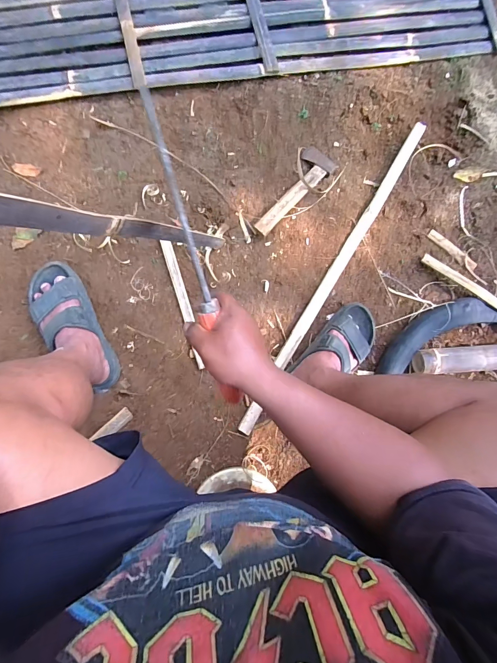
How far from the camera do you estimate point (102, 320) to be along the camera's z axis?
2.493 ft

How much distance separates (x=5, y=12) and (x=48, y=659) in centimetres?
125.7

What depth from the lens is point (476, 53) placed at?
925 millimetres

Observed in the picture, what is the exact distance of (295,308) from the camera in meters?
0.807

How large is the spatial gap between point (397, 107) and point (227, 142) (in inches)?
18.37

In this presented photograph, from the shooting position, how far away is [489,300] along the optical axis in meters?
0.812

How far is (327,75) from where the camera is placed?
2.879ft

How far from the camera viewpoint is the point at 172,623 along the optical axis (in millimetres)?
205

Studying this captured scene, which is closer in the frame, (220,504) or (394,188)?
(220,504)

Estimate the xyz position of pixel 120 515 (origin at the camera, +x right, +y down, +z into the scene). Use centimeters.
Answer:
(-12.5, 17.9, 32.9)

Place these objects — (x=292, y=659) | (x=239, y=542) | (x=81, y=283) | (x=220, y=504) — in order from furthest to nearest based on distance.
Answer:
(x=81, y=283), (x=220, y=504), (x=239, y=542), (x=292, y=659)

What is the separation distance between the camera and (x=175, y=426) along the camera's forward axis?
74.6cm

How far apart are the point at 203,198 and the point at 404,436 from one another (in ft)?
2.261

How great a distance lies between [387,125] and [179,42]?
0.571 metres

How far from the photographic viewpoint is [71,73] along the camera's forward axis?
79.8cm

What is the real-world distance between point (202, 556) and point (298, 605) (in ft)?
0.253

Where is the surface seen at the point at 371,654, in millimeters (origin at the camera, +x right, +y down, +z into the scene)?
(59, 154, 162)

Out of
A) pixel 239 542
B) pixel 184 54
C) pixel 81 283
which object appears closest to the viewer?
pixel 239 542

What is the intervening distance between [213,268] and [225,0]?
70.5cm

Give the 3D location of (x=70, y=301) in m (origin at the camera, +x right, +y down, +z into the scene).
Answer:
(-0.372, -0.063, 0.701)

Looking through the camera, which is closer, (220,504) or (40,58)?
(220,504)

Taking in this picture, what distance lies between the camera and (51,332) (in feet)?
2.238

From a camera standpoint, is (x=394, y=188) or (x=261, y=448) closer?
(x=261, y=448)
